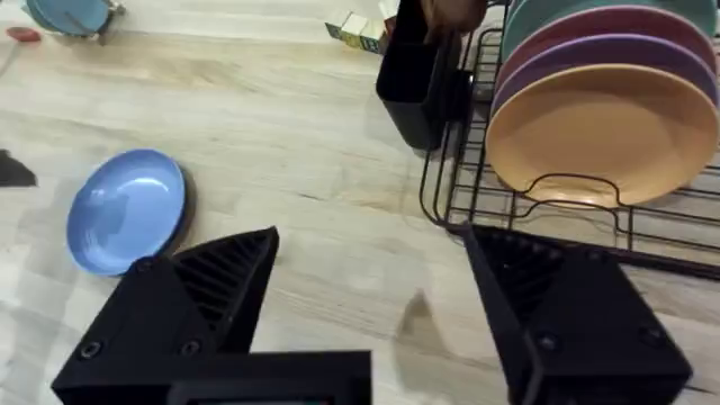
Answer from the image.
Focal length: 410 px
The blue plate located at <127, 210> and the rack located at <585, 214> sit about 574 millimeters from each other.
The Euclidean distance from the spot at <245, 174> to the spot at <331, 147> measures 120 millimeters.
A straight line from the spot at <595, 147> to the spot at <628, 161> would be 32 millimeters long.
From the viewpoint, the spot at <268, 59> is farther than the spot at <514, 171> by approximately 194 millimeters.
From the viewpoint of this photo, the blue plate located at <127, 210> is 567 millimeters away.
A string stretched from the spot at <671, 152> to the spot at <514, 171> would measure 129 millimeters.
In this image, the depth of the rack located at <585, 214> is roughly 428 millimeters.
